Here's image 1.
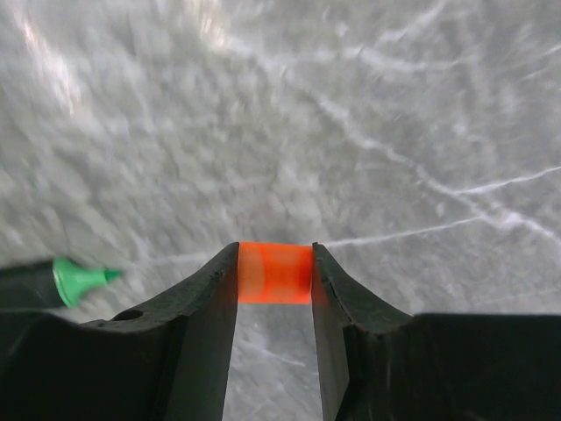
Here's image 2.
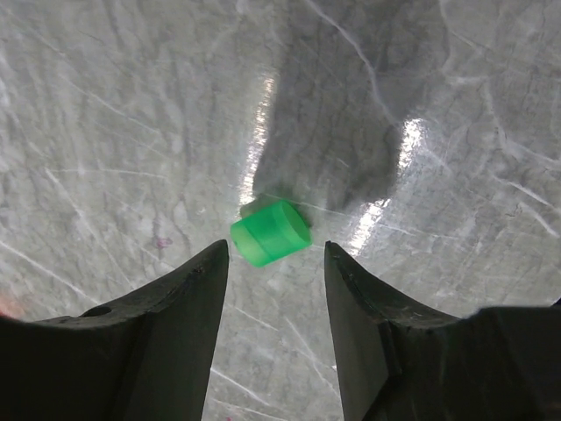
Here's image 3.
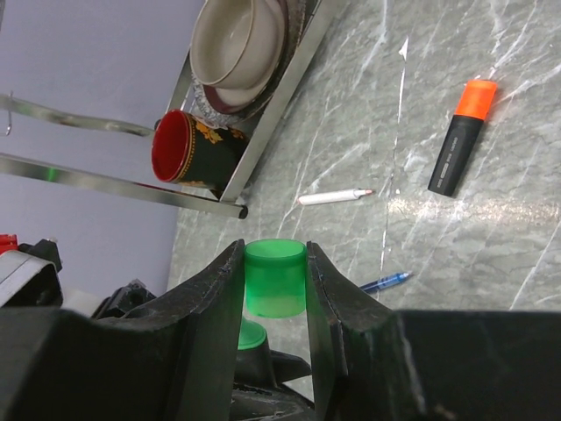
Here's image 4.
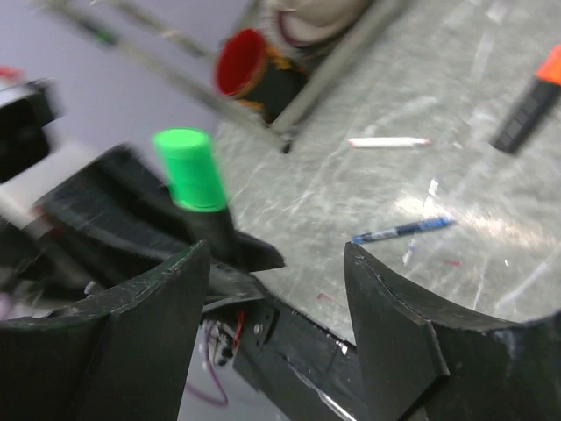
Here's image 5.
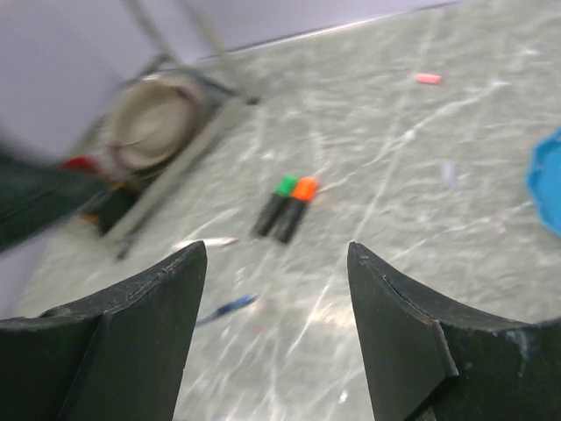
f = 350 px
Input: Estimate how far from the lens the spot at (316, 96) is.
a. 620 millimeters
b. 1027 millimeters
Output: a. 620 millimeters
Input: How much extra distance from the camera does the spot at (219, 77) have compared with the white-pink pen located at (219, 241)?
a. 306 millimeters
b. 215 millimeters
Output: b. 215 millimeters
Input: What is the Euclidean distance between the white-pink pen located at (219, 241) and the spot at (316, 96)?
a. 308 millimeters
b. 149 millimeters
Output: a. 308 millimeters
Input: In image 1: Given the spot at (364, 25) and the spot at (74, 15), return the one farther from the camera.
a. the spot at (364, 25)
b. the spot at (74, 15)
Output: a. the spot at (364, 25)
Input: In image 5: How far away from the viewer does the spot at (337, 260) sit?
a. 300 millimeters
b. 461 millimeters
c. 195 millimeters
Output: b. 461 millimeters
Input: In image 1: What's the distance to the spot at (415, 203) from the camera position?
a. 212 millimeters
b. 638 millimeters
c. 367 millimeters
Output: a. 212 millimeters
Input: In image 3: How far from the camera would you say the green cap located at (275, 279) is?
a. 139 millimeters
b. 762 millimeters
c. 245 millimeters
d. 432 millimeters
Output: a. 139 millimeters
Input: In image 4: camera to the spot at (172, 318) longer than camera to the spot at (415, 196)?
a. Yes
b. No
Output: b. No
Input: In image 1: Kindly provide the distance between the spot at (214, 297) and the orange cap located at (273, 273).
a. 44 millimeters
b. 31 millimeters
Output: a. 44 millimeters
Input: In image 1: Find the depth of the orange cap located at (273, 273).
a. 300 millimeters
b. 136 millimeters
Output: b. 136 millimeters
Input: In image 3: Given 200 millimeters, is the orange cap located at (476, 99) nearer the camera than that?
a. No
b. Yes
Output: a. No
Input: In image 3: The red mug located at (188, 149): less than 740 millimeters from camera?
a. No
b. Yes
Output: b. Yes
